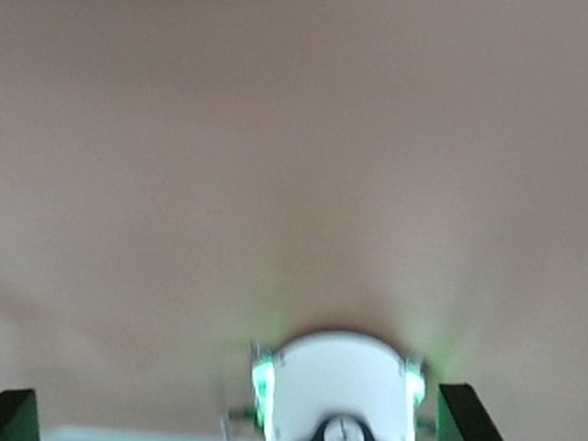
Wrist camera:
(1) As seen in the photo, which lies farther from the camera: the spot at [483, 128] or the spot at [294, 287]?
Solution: The spot at [294, 287]
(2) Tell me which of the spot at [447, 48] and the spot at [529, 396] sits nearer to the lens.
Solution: The spot at [447, 48]
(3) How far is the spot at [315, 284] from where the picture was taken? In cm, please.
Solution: 68.5 centimeters
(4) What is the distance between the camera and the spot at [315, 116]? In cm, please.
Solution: 54.5 centimeters
